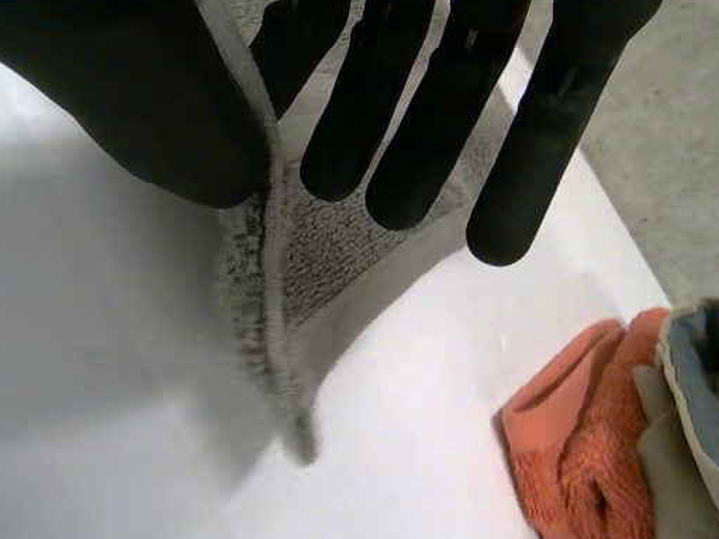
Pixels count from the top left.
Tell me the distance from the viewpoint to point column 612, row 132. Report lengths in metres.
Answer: Looks like 0.556 metres.
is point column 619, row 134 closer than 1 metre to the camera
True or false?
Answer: True.
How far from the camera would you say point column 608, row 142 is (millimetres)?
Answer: Approximately 562 millimetres.
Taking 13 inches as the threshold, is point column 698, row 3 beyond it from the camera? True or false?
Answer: True.
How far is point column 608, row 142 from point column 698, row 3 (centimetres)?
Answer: The distance is about 13.7 centimetres.
